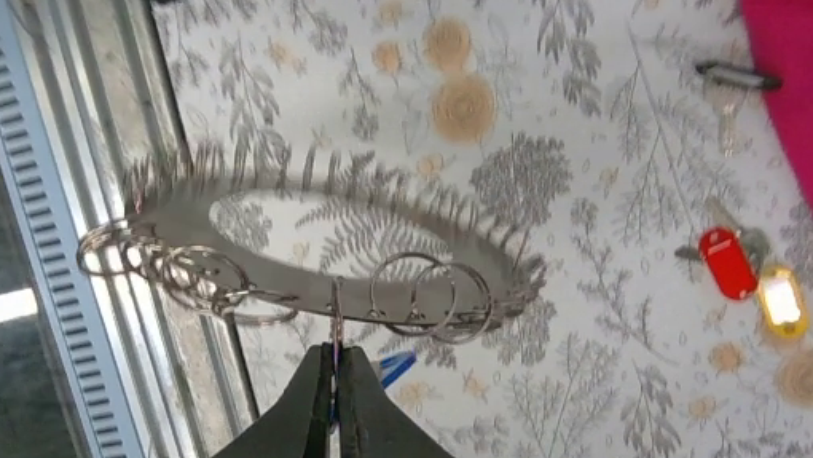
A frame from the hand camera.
Estimate the actual length of the red tag @ (722,252). A rough figure will do. about 5 cm
Width of the red tag @ (722,252) please. A rough figure will do. about 2 cm
What's the straight distance from the red tag @ (722,252) over to the yellow tag @ (778,292)? A rough figure will do. about 4 cm
